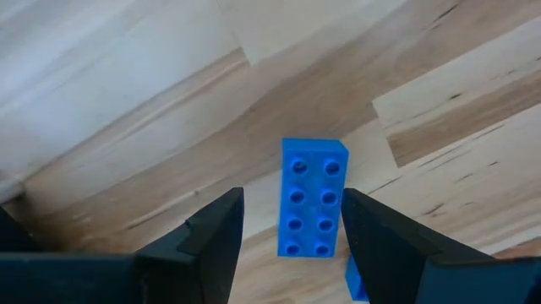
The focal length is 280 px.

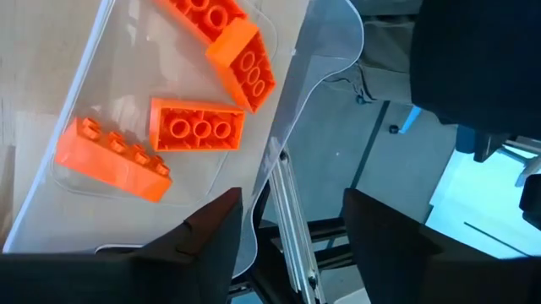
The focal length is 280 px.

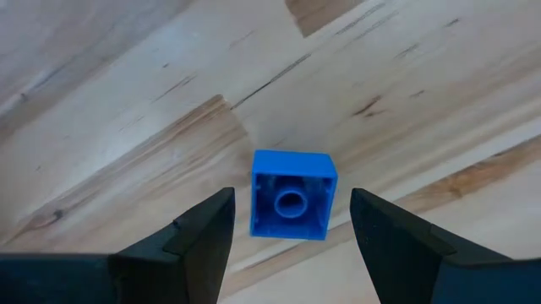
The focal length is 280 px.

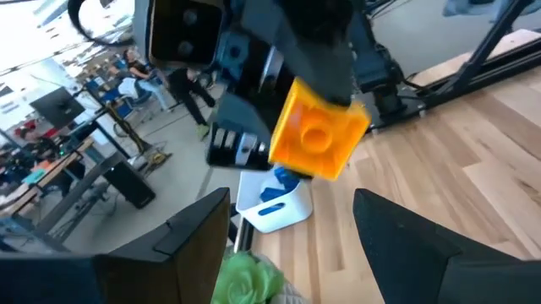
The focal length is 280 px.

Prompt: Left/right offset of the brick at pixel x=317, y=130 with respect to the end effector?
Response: 0.9 cm right

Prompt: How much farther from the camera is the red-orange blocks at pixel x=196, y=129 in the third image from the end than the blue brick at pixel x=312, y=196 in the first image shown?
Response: 6.3 cm

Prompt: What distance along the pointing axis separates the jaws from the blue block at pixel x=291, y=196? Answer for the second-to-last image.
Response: about 0.7 cm

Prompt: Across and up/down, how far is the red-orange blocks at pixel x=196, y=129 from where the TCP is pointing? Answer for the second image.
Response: 6.4 cm left, 0.6 cm up

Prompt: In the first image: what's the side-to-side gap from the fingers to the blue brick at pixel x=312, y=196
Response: 0.9 cm right

